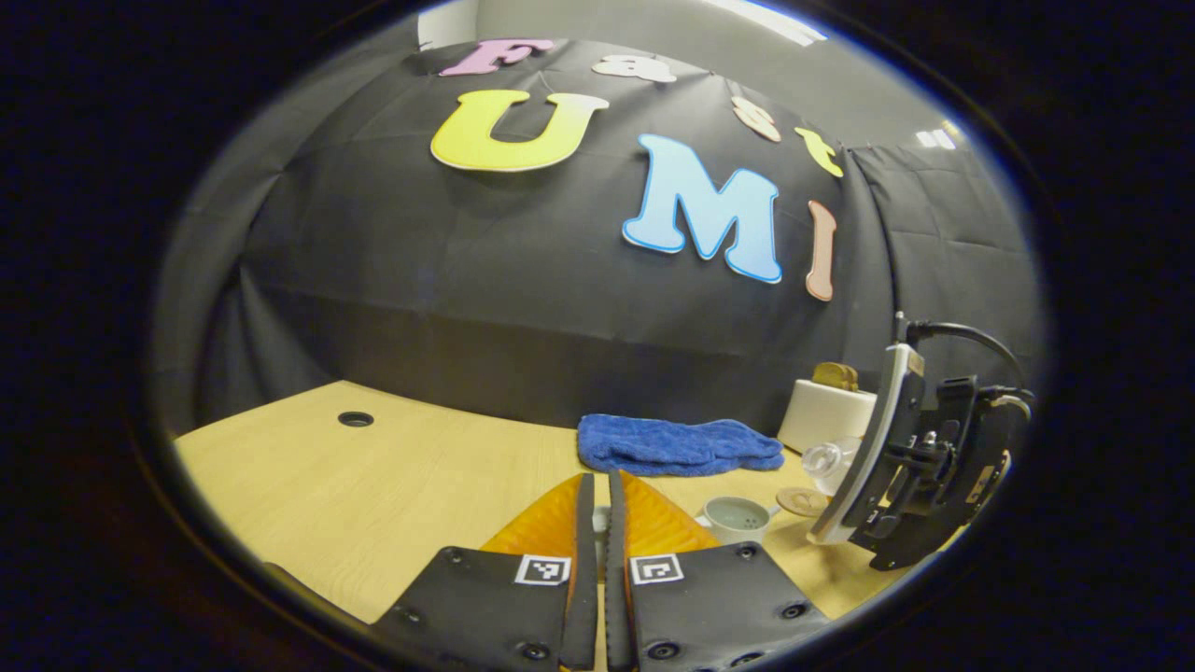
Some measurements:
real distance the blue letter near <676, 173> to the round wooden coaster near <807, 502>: 0.718 m
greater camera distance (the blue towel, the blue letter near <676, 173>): the blue letter
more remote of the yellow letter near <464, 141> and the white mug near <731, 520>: the yellow letter
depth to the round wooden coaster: 0.277 m
